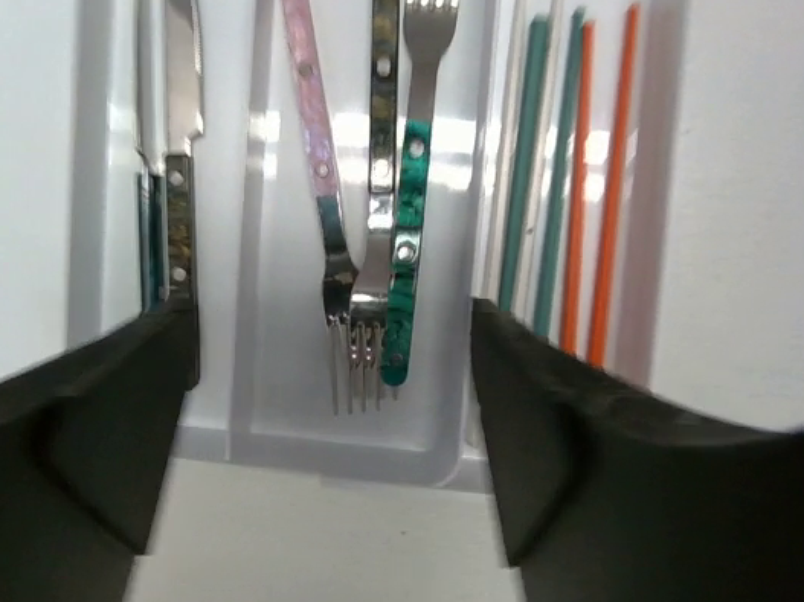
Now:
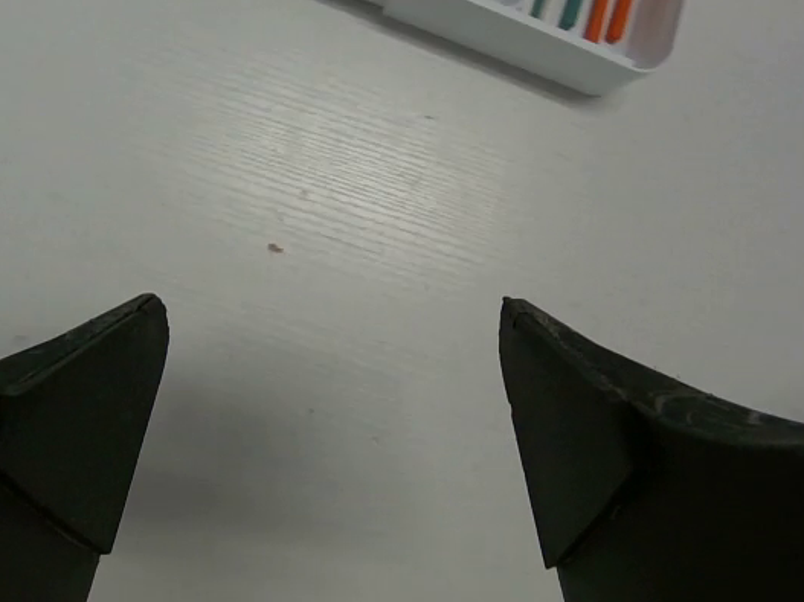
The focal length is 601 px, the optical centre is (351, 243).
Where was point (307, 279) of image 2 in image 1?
out of view
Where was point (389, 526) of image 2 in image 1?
out of view
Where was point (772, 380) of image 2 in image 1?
out of view
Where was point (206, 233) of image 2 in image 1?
out of view
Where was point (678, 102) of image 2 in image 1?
hidden
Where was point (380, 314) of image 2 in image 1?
out of view
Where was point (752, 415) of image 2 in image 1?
on the gripper
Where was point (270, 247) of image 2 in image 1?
out of view
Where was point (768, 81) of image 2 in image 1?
[803, 395]
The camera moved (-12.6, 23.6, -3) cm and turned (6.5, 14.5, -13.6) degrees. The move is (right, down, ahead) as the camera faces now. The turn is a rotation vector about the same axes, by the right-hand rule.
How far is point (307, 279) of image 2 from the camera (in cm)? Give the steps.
Match in image 1: out of view, so can't triangulate
Depth ≈ 28.9 cm
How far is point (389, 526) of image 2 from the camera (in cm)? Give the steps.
Match in image 1: out of view, so can't triangulate
Depth ≈ 29.1 cm
